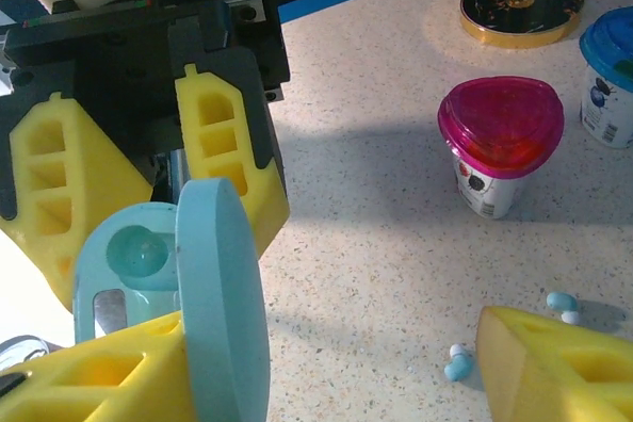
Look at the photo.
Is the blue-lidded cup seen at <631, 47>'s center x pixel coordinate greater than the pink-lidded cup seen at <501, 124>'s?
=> yes
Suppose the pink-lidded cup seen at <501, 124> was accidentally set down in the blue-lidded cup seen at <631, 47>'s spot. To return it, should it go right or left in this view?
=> left
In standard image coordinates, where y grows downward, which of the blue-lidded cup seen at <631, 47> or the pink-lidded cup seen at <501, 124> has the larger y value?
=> the pink-lidded cup
